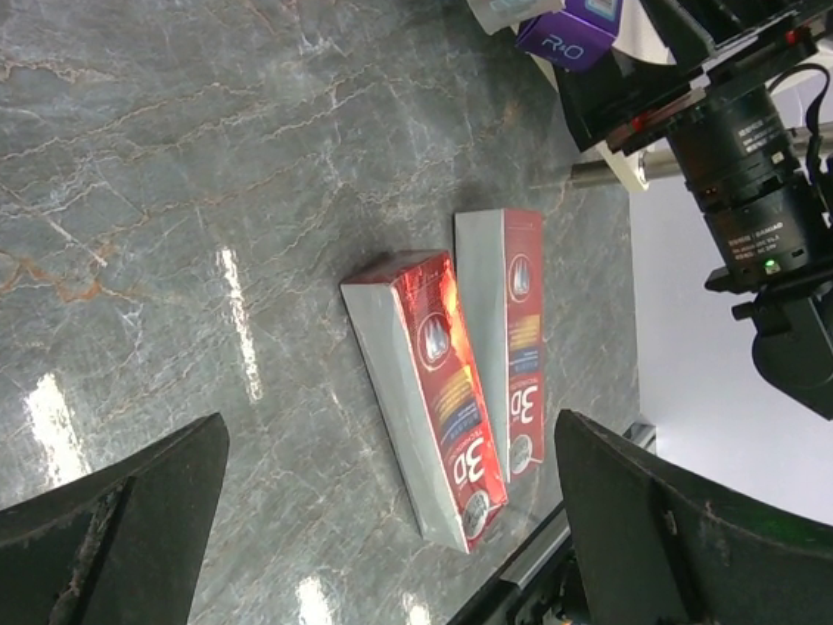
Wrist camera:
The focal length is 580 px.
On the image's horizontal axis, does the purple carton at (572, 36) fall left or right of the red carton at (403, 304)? right
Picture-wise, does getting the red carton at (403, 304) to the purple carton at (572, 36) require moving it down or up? up
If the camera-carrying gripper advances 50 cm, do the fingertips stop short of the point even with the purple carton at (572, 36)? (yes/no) no
